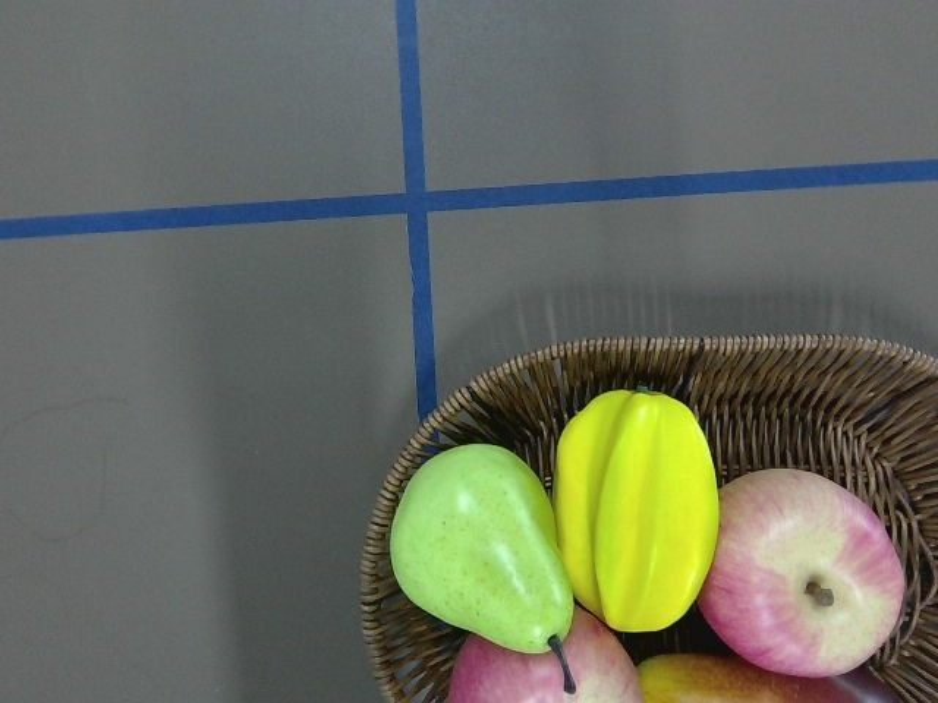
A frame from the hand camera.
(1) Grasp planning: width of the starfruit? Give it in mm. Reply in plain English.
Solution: 67 mm wide.
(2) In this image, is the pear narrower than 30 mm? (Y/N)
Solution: N
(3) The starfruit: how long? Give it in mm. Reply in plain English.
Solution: About 99 mm.
